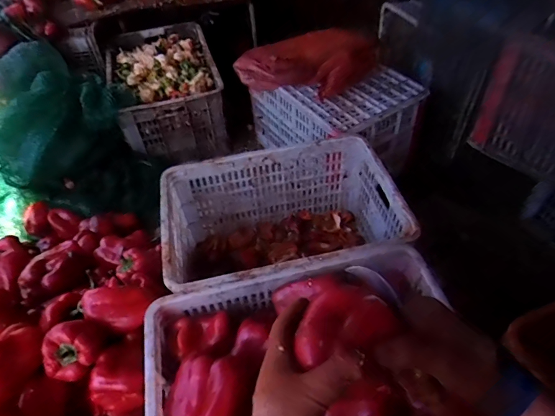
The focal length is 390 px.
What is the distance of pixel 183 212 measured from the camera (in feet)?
3.430

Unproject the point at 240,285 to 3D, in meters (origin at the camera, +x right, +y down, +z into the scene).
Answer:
(-0.068, 0.143, 0.721)

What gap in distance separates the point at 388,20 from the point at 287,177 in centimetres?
71.7

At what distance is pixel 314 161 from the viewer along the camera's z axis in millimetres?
1032

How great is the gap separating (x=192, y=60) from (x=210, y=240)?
2.177 ft

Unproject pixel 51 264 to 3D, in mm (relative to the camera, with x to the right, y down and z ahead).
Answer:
(-458, 115, 796)

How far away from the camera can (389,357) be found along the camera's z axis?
361 millimetres

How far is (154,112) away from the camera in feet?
3.927

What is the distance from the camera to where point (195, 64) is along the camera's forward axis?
4.503ft

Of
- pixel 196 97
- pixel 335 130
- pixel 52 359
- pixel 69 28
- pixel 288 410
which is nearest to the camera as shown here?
pixel 288 410

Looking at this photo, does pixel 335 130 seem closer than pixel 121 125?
Yes

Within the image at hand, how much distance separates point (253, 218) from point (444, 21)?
674 millimetres

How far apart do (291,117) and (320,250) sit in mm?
397

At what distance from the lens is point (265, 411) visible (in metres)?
0.327

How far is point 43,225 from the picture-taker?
1047 millimetres

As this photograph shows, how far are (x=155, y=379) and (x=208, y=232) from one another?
0.539 metres

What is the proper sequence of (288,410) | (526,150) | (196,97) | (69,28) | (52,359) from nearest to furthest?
(288,410) → (52,359) → (526,150) → (196,97) → (69,28)

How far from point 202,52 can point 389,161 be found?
0.747 metres

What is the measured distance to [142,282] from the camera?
76.3cm

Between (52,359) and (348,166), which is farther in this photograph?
(348,166)

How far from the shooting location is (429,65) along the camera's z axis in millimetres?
1114

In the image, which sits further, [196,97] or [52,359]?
[196,97]

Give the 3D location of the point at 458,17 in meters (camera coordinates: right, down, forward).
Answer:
(0.390, -0.411, 0.849)
